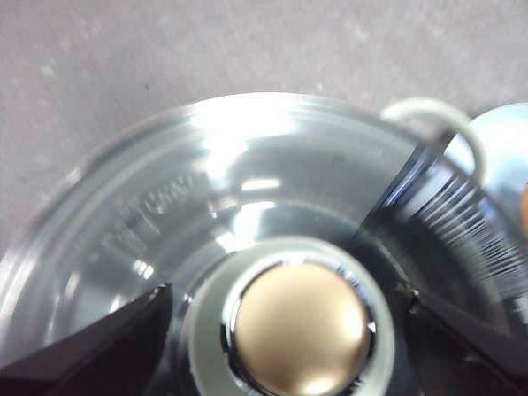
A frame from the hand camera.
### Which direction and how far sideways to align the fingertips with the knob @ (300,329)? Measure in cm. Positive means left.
-0.5

